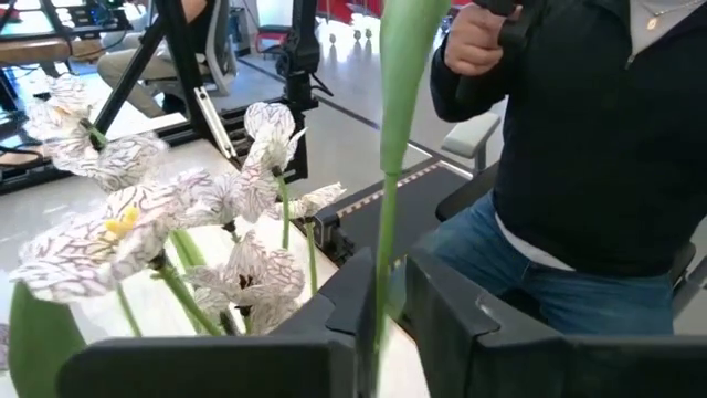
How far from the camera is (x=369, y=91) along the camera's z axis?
12.248 ft

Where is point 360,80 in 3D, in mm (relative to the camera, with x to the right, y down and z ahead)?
(43, -1381, 4038)

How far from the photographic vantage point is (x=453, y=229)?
97.6 cm

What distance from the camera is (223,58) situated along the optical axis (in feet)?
7.800

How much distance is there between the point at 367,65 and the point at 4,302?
4514mm

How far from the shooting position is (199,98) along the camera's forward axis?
704 millimetres

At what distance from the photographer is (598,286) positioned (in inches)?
29.18

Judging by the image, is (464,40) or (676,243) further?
(676,243)

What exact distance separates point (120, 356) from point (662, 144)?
0.759m

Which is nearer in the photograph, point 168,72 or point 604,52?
point 604,52

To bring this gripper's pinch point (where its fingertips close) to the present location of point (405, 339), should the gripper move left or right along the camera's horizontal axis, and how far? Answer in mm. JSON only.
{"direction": "right", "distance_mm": 42}

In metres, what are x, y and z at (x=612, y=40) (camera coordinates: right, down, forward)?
(0.424, -0.269, 0.586)

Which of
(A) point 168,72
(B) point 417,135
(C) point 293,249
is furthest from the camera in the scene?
(B) point 417,135

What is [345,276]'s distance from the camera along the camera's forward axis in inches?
3.30

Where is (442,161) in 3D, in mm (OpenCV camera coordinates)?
(619, -293, 2590)

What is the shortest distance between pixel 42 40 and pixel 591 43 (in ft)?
6.573

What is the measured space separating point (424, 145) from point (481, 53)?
2433mm

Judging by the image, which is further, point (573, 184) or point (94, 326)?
point (573, 184)

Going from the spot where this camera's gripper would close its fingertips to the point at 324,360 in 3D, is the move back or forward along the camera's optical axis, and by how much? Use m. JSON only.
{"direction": "back", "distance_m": 0.074}

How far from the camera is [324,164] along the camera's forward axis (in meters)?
2.511

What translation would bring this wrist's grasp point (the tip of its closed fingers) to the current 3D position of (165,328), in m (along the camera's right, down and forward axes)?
(-0.216, 0.117, 0.272)

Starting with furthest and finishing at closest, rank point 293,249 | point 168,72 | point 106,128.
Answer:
1. point 168,72
2. point 106,128
3. point 293,249

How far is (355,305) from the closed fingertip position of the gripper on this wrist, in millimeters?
42

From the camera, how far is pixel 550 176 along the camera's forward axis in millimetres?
706

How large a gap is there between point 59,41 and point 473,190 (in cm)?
183.1

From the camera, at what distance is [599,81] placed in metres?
0.597

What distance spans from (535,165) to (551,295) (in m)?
0.294
